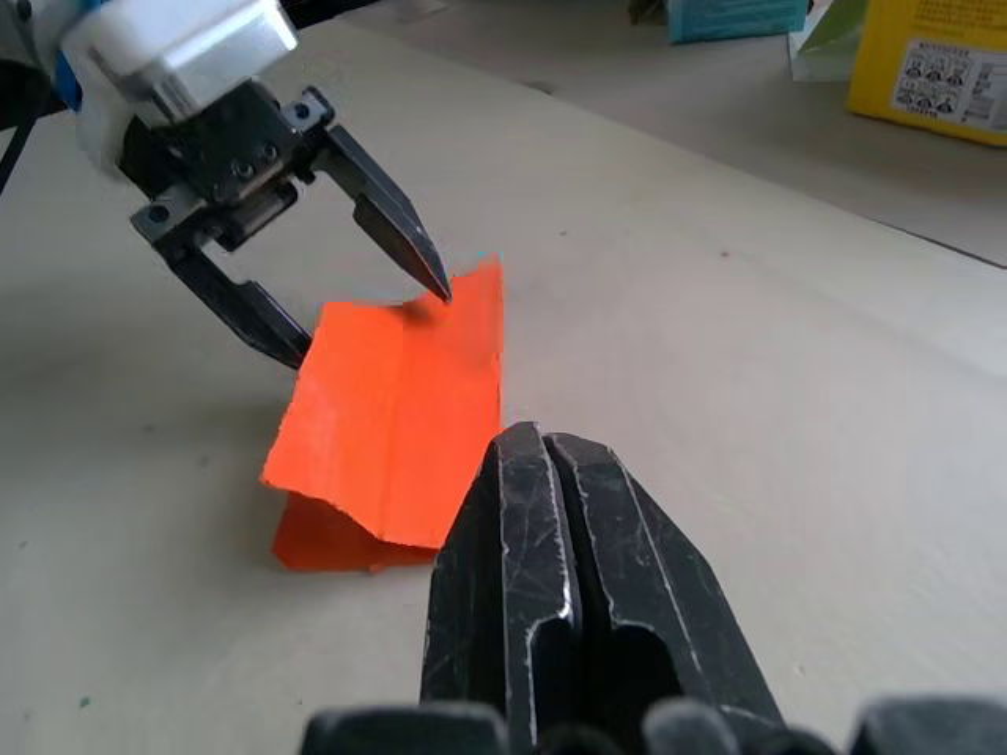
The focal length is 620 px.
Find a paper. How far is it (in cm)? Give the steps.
Pixel: (395, 416)
Edge pixels: (310, 350), (500, 421)
Size in the image = √((500 - 310)² + (421 - 350)²) = 203 px
Real size ≈ 6.7 cm
Distance = focal length · real size / size in the image = 620 · 6.7 / 203 = 20.5 cm
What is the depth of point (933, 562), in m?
0.16
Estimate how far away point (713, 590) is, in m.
0.06
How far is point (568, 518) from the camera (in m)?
0.07
